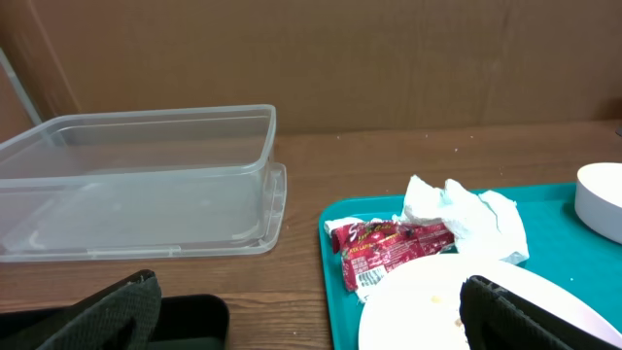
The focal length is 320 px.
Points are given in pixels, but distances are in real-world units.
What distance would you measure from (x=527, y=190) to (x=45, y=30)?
2.574ft

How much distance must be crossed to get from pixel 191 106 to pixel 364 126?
13.20 inches

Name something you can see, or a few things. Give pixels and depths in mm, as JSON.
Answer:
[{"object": "wrapper", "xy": [389, 247], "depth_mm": 299}, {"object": "napkin", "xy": [462, 216], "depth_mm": 317}]

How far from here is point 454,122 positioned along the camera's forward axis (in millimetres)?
613

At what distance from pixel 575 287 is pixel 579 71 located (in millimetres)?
470

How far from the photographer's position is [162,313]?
247mm

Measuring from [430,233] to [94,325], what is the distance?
0.936ft

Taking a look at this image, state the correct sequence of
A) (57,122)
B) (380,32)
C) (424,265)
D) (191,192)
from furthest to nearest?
(380,32)
(57,122)
(191,192)
(424,265)

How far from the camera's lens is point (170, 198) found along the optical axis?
311 mm

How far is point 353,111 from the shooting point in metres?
0.603

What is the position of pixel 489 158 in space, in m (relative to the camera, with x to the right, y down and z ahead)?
(0.282, -0.028, 0.502)

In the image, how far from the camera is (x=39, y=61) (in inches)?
22.06

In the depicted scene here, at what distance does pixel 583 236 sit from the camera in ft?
1.105

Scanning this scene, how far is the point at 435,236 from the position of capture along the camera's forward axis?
0.302m

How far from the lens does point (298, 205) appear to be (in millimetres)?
418

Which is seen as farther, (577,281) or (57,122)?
(57,122)

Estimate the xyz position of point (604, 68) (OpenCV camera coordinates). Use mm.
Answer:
(522, -194, 561)

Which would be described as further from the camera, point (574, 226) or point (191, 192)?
point (574, 226)
